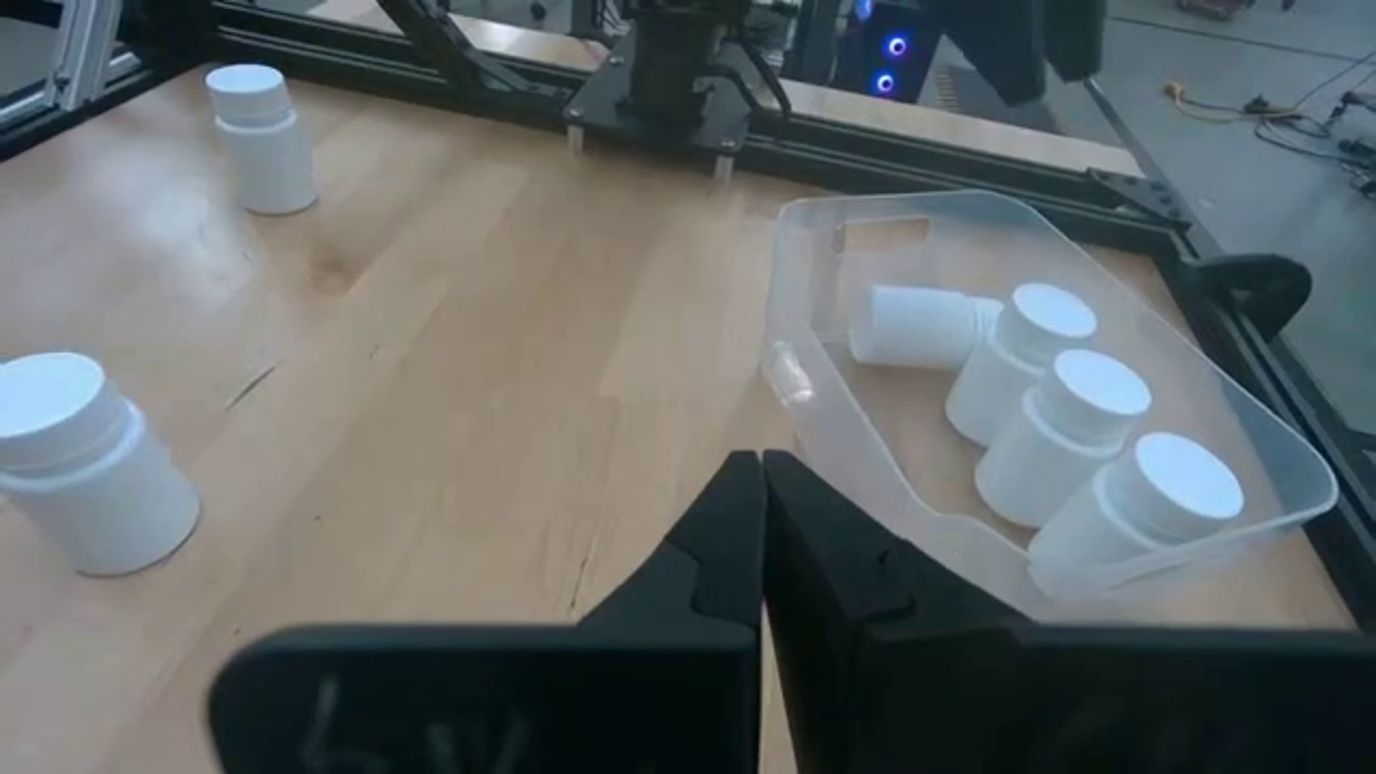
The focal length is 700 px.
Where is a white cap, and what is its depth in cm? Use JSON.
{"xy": [65, 411], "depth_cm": 19.7}
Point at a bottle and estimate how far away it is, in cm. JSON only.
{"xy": [265, 140], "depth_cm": 36.1}
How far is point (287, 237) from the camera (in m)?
0.375
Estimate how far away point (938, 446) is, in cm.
32.8
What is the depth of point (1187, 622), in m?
0.277
